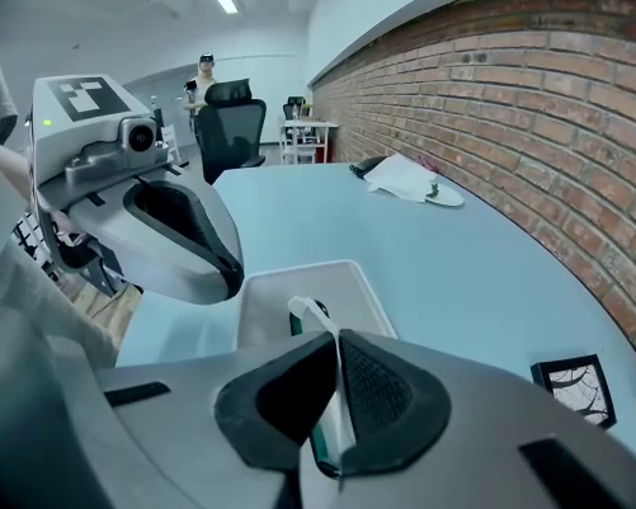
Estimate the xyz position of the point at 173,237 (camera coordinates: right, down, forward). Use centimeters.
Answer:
(-7.7, -0.7, 9.1)

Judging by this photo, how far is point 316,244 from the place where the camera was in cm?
31.0

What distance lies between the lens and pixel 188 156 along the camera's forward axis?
366.8cm

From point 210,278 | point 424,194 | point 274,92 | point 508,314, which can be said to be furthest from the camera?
point 274,92

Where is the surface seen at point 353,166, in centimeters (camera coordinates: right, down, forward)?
(11.1, -28.1, 56.7)

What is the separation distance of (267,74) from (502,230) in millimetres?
4968

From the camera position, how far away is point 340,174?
56.5 cm

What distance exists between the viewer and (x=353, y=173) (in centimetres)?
57.3

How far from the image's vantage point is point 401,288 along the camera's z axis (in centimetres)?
24.0

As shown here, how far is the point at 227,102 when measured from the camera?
3.290ft

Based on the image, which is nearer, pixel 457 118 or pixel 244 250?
pixel 244 250

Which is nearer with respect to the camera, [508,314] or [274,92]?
[508,314]

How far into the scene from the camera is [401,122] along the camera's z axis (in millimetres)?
799

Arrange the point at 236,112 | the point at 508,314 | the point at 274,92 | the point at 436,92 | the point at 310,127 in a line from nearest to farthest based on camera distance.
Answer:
the point at 508,314
the point at 436,92
the point at 236,112
the point at 310,127
the point at 274,92

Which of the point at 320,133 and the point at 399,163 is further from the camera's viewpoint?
the point at 320,133

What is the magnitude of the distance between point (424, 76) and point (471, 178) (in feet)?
1.73

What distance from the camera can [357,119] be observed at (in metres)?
1.38

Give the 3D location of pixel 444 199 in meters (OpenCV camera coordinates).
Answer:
(0.331, -0.140, 0.423)

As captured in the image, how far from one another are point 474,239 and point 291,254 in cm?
36.0

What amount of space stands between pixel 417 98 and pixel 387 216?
74.7 centimetres

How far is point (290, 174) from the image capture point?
56.4cm

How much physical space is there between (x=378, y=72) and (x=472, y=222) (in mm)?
1226

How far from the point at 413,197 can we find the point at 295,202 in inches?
11.55
